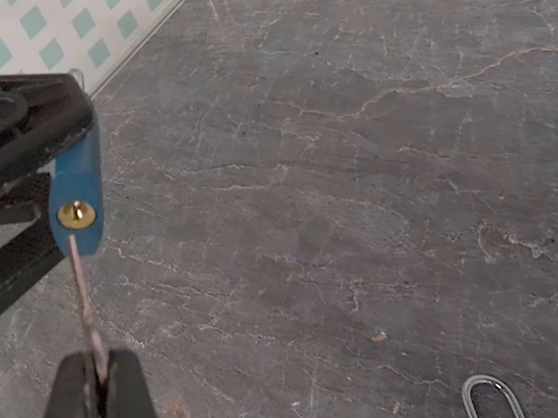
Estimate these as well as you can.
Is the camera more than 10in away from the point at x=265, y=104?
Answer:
Yes.
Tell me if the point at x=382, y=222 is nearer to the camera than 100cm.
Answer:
Yes.
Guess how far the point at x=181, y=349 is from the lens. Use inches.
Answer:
17.2in.
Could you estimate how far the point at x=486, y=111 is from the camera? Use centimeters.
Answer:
49.7cm.
